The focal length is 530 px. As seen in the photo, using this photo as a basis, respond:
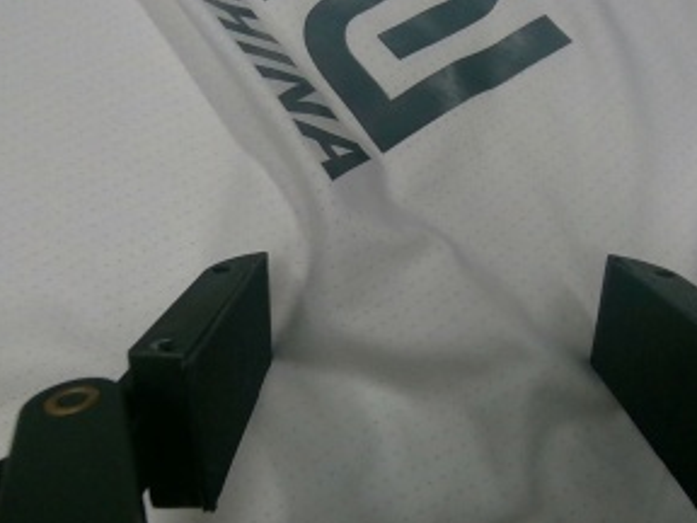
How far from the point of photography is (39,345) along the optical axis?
0.113m

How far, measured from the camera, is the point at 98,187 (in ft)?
0.409

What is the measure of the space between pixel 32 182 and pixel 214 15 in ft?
0.202

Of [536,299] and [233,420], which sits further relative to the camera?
[536,299]

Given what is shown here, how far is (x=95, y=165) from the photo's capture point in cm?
12.6

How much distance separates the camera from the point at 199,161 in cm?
12.6

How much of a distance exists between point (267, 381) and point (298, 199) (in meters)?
0.044

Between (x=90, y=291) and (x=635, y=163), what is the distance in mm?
129

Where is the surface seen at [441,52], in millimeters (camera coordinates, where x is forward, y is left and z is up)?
(135, -25, 55)

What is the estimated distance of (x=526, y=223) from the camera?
0.396ft

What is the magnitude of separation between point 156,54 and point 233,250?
6.2 cm

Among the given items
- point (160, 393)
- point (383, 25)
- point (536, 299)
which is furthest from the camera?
point (383, 25)

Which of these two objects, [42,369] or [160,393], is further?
[42,369]

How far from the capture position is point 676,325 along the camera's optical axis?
73 millimetres

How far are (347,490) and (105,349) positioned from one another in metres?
0.057

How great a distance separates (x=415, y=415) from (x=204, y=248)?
57 millimetres

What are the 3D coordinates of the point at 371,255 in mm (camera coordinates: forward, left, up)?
(116, -5, 1)

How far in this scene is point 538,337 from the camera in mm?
100

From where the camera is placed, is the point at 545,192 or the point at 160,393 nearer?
the point at 160,393

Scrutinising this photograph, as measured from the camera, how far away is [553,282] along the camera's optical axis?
11.1 cm

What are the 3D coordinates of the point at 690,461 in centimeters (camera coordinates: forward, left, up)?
(7.0, -4.7, -2.8)

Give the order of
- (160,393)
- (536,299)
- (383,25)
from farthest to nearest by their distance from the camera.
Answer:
1. (383,25)
2. (536,299)
3. (160,393)

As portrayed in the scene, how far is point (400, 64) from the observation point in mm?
135
